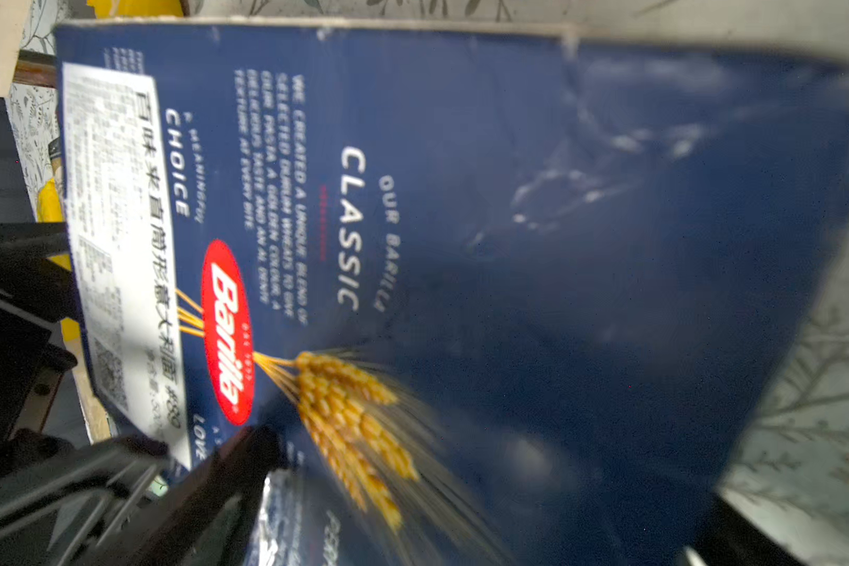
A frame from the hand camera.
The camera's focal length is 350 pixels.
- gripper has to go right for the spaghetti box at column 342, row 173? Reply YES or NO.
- NO
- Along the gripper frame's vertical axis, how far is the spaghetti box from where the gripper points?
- up: 6.9 centimetres
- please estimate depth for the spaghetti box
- 6.5 centimetres
